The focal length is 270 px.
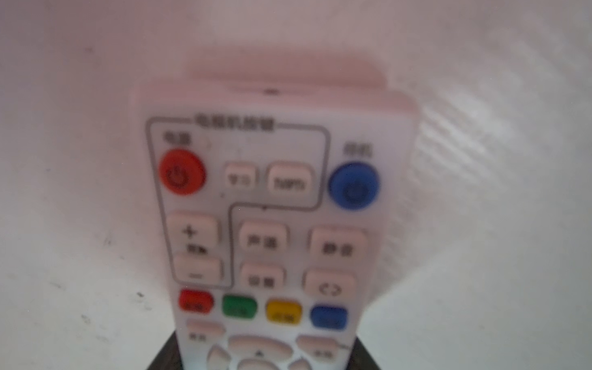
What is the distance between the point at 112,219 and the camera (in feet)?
0.262

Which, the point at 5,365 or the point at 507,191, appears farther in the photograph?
the point at 5,365

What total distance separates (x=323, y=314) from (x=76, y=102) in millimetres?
75

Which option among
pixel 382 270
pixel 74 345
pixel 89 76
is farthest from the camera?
pixel 74 345

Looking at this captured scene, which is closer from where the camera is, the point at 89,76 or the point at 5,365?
the point at 89,76

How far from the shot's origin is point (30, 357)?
5.58 inches

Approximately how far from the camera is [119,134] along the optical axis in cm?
6.4

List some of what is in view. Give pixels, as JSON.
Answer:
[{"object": "white remote control", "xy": [267, 212]}]

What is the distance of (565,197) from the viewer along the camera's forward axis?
0.064m

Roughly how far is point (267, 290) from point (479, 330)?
0.070 metres

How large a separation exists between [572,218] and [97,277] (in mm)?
141

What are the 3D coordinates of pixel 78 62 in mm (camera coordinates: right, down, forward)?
(-49, -26, 56)

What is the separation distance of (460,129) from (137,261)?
9.9 centimetres

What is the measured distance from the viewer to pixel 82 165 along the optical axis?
0.229 ft

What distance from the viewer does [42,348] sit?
134mm

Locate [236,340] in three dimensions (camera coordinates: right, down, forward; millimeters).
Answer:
(-15, 37, 67)

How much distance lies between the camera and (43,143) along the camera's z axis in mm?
67

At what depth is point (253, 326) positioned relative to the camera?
0.065m
